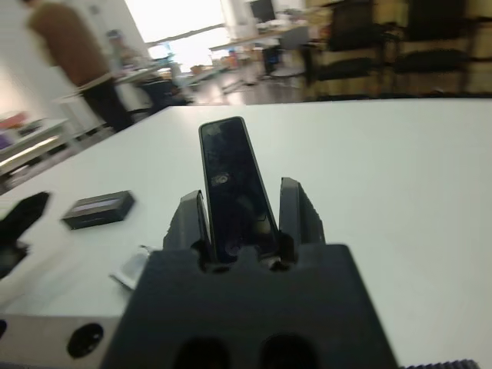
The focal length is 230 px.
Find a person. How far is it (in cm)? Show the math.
Pixel: (71, 57)
Edges: (62, 71), (100, 48)
Size in pixels = sqrt((100 - 62)**2 + (71 - 48)**2) = 44 px
Real size ~ 36.0 cm
Depth = focal length * real size / size in pixels = 230 * 36.0 / 44 = 188.2 cm
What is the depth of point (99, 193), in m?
0.487
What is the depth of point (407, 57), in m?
1.862
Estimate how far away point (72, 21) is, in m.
1.687
